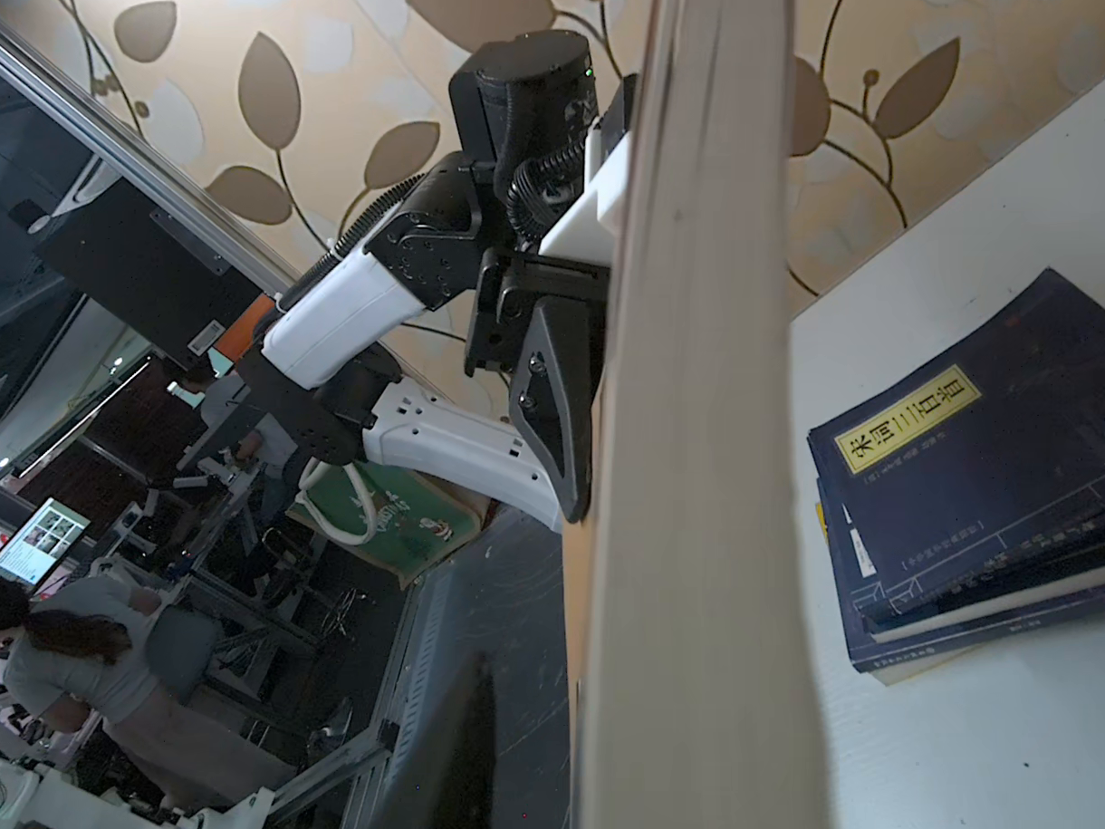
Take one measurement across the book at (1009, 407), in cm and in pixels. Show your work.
Real size ≈ 13.1 cm
Opposite edges: (971, 333), (1071, 526)
Size in pixels = √((1071 − 971)² + (526 − 333)²) = 217 px
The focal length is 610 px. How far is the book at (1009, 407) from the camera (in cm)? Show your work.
Depth = focal length × real size ÷ size in pixels = 610 × 13.1 ÷ 217 = 36.8 cm
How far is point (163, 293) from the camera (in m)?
0.855
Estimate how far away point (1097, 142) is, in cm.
54.7
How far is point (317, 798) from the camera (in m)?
0.840
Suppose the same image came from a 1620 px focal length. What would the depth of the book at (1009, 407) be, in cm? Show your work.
Depth = focal length × real size ÷ size in pixels = 1620 × 13.1 ÷ 217 = 97.8 cm
